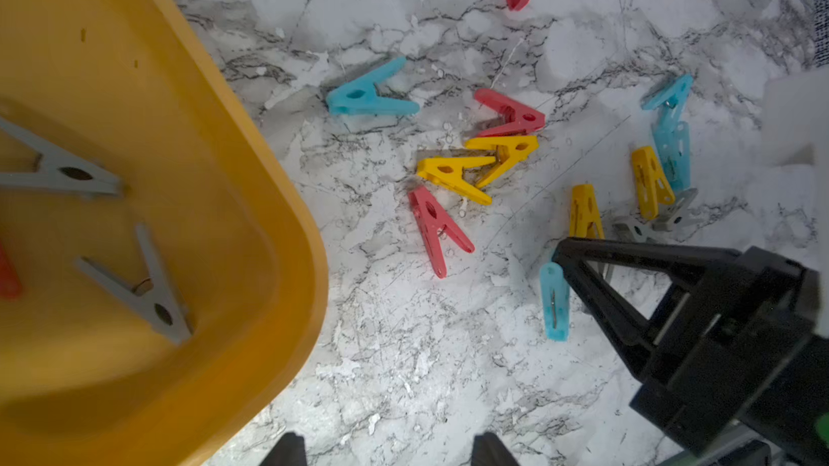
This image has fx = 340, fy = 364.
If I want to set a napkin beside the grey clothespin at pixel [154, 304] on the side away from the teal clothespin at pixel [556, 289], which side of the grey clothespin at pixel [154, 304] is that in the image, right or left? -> Left
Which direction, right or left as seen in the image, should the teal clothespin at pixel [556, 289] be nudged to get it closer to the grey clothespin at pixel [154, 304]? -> Left
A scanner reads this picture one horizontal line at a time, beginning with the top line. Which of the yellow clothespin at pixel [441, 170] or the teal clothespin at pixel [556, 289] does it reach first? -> The yellow clothespin
